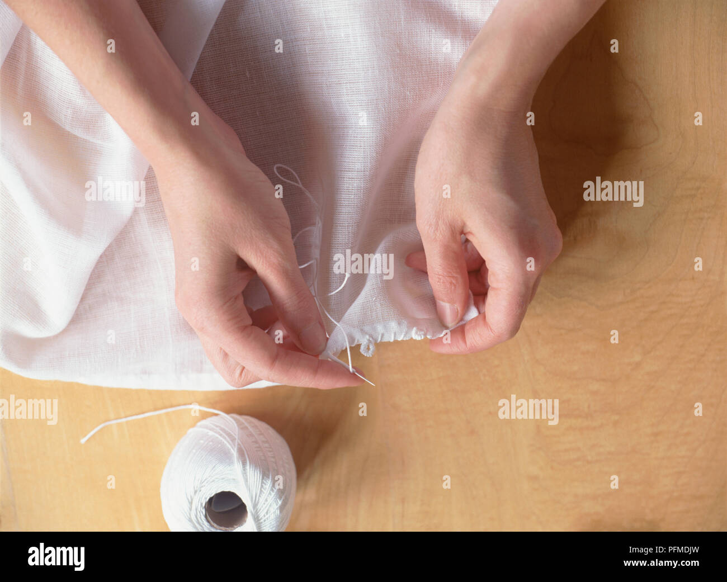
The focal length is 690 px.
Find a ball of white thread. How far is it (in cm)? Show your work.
Position in the image: (229, 474)
Opposite edges: (160, 485), (294, 468)
Apparent size = √((294 - 160)² + (485 - 468)²) = 135 px
Physical size ≈ 6.7 cm
Distance = focal length × physical size / apparent size = 690 × 6.7 / 135 = 34.2 cm
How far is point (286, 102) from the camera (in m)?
0.304
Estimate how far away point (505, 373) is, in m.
0.369
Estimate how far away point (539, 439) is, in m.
0.373
